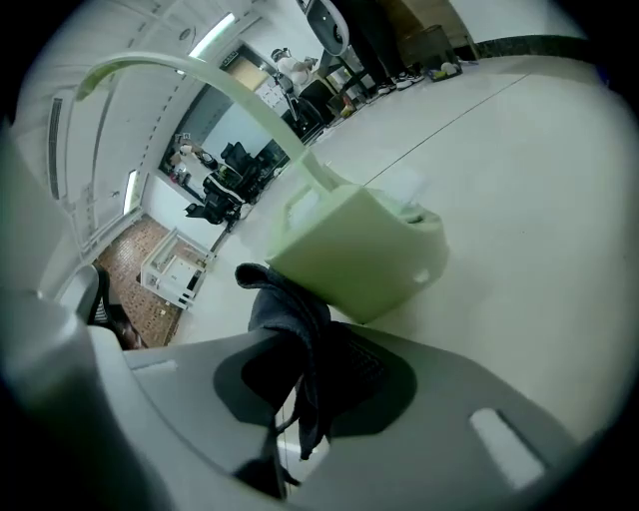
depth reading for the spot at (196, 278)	303.2 cm
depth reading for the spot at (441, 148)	17.8 cm
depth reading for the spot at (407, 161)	22.0 cm
